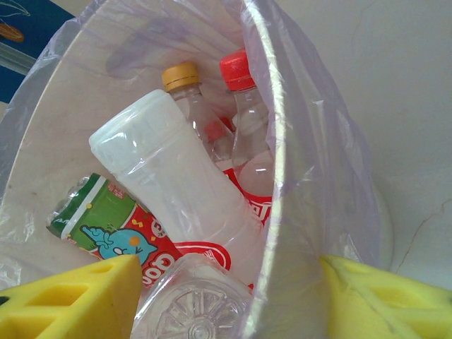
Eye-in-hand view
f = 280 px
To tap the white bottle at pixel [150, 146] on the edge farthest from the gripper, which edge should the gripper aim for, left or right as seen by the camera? left
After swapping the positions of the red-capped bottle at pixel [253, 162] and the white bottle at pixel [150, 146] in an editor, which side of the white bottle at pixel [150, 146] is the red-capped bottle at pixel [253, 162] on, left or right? left
